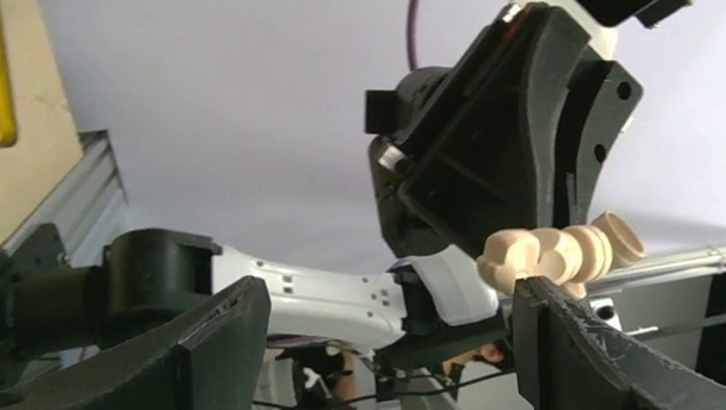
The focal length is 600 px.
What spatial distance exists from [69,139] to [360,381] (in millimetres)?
517

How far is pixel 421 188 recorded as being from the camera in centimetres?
23.8

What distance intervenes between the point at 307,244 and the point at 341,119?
0.589ft

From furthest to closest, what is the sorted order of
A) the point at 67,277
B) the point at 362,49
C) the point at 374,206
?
the point at 374,206 → the point at 362,49 → the point at 67,277

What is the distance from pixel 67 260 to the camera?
598mm

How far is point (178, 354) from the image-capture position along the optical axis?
9.7cm

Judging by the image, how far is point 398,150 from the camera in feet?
0.819

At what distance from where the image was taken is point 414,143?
0.250 metres

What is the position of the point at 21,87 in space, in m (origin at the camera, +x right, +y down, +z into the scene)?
(-0.302, -0.106, 0.568)

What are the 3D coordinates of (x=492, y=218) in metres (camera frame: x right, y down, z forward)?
(0.047, 0.005, 0.212)

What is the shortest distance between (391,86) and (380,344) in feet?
1.053

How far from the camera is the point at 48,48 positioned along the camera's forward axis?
2.065 feet

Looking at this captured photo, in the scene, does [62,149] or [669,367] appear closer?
[669,367]

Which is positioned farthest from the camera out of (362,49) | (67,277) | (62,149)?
(362,49)

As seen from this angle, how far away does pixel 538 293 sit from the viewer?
0.128 meters

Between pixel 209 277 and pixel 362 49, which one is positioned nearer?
pixel 209 277

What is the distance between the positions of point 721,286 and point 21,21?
3.563 metres

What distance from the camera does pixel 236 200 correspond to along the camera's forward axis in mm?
784

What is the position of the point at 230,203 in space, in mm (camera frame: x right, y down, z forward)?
(-164, -2, 785)

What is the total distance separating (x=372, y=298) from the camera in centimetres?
56.5

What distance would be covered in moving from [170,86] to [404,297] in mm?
368

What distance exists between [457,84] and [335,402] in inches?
29.32

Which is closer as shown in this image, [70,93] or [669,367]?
[669,367]
